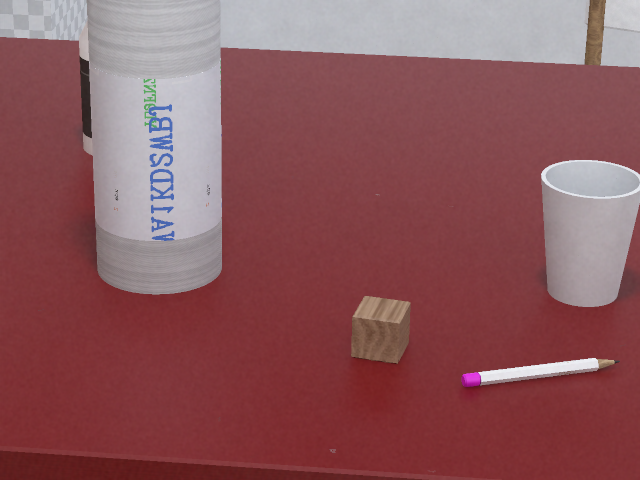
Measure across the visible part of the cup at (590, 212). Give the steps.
Physical size ≈ 10.2 cm
Endpoints: (590, 160), (590, 306)
Size in the image = 306 - 160 = 146 px
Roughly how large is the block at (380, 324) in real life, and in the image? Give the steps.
Physical size ≈ 4.0 cm
Endpoints: (376, 360), (384, 298)
Size in the image = sqrt((384 - 376)^2 + (360 - 298)^2) = 63 px
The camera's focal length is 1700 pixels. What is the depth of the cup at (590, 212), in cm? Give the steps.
Distance = focal length * physical size / size in the image = 1700 * 10.2 / 146 = 118.8 cm
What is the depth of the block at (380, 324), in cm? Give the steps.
Distance = focal length * physical size / size in the image = 1700 * 4.0 / 63 = 107.9 cm
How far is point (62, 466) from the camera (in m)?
0.98
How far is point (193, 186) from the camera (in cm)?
114.2
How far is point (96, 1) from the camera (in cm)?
109.7
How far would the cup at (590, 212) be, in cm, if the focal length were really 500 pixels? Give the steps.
Distance = focal length * physical size / size in the image = 500 * 10.2 / 146 = 34.9 cm
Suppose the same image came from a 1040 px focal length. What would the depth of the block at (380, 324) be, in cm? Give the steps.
Distance = focal length * physical size / size in the image = 1040 * 4.0 / 63 = 66.0 cm
